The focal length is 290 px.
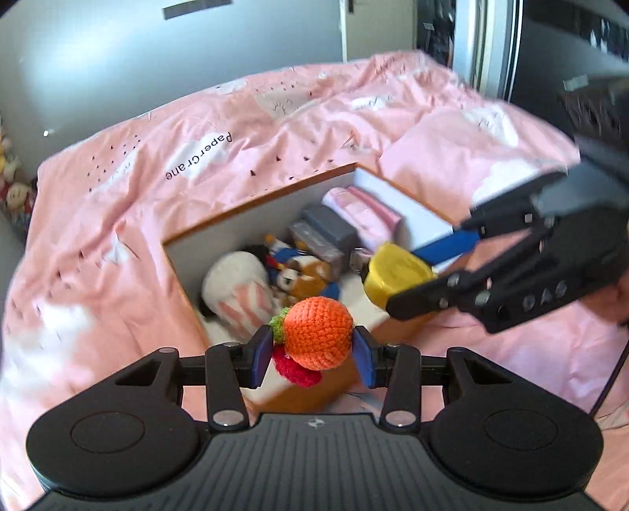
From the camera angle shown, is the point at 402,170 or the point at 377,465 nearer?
the point at 377,465

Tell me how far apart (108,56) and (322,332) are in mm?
1950

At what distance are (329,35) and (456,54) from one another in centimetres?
201.8

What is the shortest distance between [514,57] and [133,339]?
239.0 cm

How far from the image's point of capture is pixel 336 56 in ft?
5.844

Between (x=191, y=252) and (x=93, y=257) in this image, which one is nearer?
(x=191, y=252)

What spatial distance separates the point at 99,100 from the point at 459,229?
196.7 centimetres

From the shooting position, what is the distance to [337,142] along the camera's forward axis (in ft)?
2.044

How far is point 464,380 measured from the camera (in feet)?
0.234

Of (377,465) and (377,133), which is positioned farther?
(377,133)

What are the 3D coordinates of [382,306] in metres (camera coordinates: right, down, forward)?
(0.043, 0.028, 0.182)

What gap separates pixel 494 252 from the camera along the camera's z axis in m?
0.360

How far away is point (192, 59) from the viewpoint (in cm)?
136.7

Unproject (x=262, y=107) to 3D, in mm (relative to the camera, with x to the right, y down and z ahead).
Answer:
(-148, -431, 727)

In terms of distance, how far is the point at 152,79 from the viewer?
131.5 cm

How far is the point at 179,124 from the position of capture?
0.603 m

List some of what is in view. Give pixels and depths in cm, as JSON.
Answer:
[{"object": "white plush", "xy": [240, 291], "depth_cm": 30.8}, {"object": "pink duvet", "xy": [157, 157], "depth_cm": 57.0}, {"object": "orange box", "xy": [252, 204], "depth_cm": 34.8}, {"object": "orange crocheted ball", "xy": [317, 332], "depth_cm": 14.3}]

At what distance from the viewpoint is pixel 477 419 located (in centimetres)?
5.3
